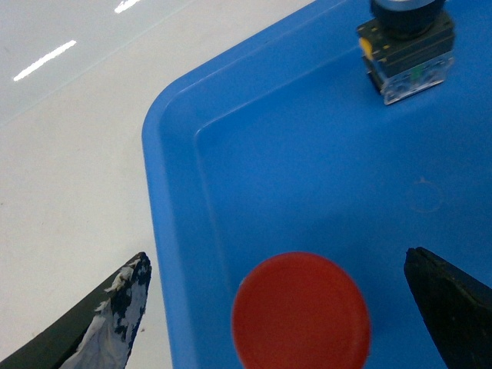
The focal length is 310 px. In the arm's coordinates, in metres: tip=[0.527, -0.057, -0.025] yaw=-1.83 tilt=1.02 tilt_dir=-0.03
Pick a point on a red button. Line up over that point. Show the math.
Red button: pixel (302, 310)
Going straight down, the gripper lands at: (277, 262)
Offset right in the picture ~ 0.009 m
Offset up in the picture ~ -0.016 m
Picture right, in the arm's axes = (cos(yaw), sin(yaw)) = (cos(-1.83), sin(-1.83)) = (-0.256, -0.967)
Picture up, in the arm's axes = (-sin(yaw), cos(yaw)) = (0.967, -0.256)
Move = offset right * picture right + offset up * picture up = 0.009 * (-0.256, -0.967) + (-0.016) * (0.967, -0.256) = (-0.018, -0.005) m
Target = tip + move = (0.527, -0.057) + (-0.018, -0.005) = (0.509, -0.062) m
Distance to move = sqrt((-0.018)**2 + (-0.005)**2) = 0.019 m
Lined up before moving (within 0.02 m)? 0.019 < 0.02, so yes
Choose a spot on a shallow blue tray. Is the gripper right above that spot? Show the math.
Shallow blue tray: pixel (157, 192)
Going straight down, the gripper lands at: (277, 262)
Offset right in the picture ~ -0.075 m
Offset up in the picture ~ 0.053 m
Picture right, in the arm's axes = (cos(yaw), sin(yaw)) = (cos(-1.83), sin(-1.83)) = (-0.256, -0.967)
Picture up, in the arm's axes = (-sin(yaw), cos(yaw)) = (0.967, -0.256)
Move = offset right * picture right + offset up * picture up = -0.075 * (-0.256, -0.967) + 0.053 * (0.967, -0.256) = (0.070, 0.059) m
Target = tip + move = (0.527, -0.057) + (0.070, 0.059) = (0.597, 0.002) m
Distance to move = sqrt(0.070**2 + 0.059**2) = 0.092 m
Lined up (within 0.02 m)? 0.092 >= 0.02, so no
